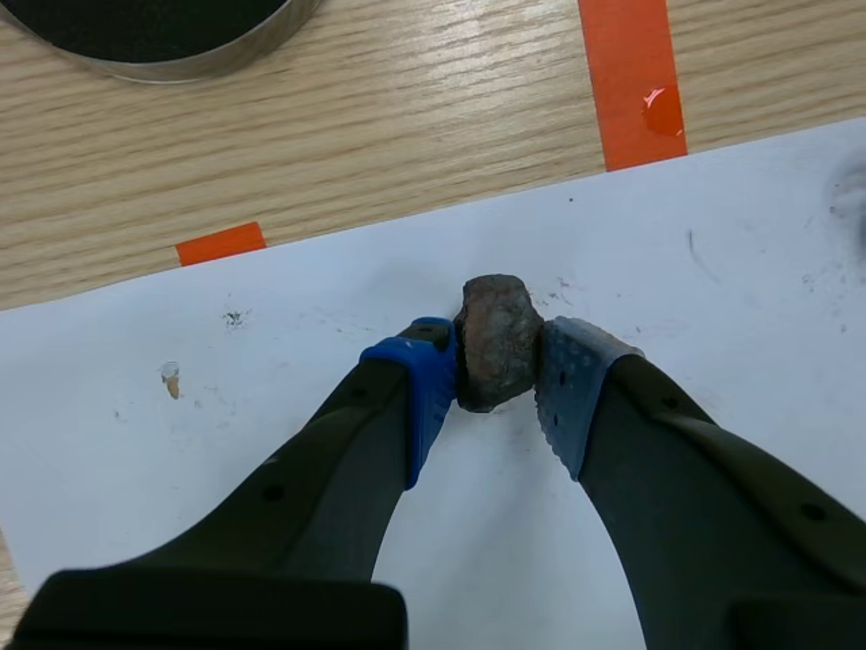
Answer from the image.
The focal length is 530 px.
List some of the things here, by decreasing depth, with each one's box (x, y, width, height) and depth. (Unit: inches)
- white paper sheet: [0, 119, 866, 531]; 5.0 in
- orange tape strip: [176, 222, 89, 43]; 4.9 in
- orange tape strip: [578, 0, 109, 171]; 4.9 in
- round black metal container: [0, 0, 319, 83]; 4.2 in

